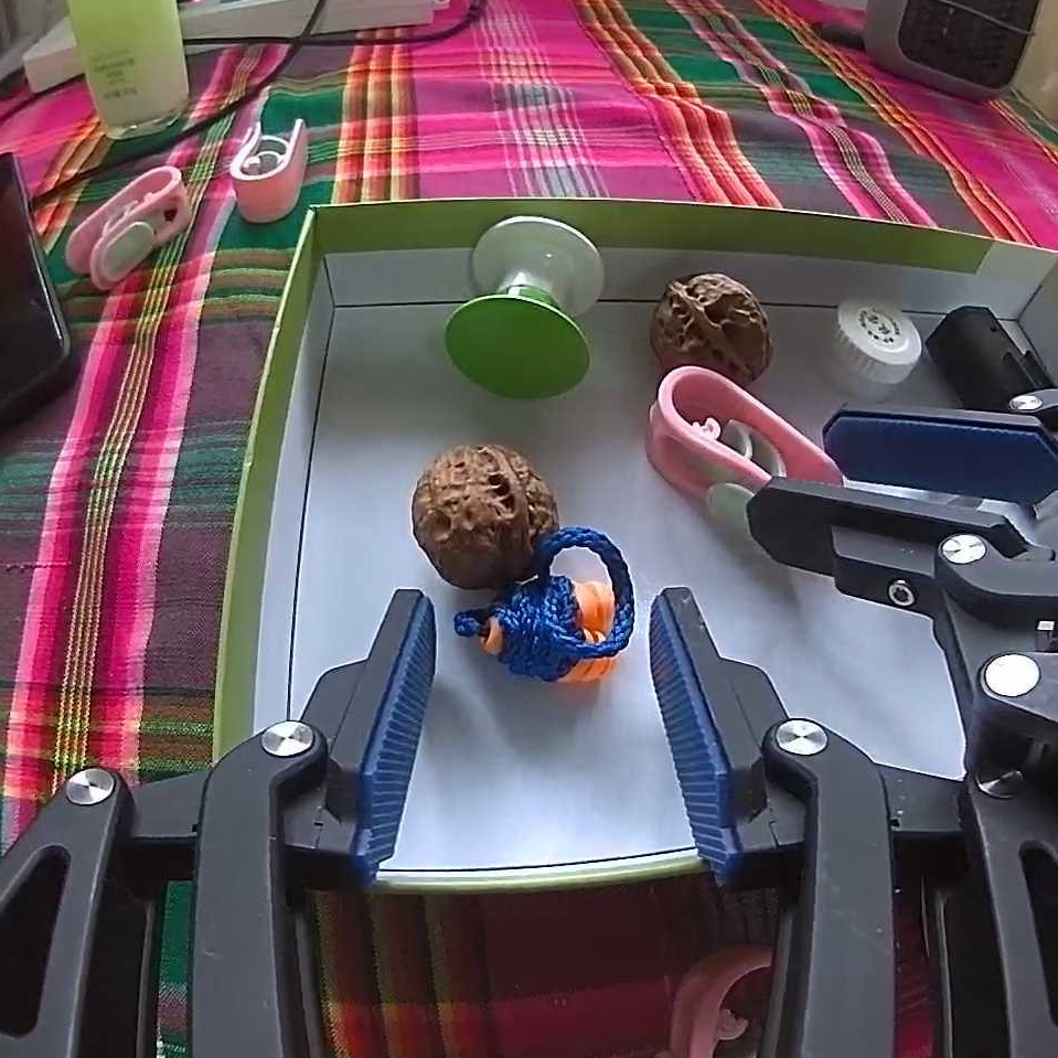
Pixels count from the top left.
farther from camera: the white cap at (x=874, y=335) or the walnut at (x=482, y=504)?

the white cap

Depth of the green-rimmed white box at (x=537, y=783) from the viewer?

~11.6cm

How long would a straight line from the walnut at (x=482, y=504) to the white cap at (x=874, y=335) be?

~11.6cm

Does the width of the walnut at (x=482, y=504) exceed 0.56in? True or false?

true

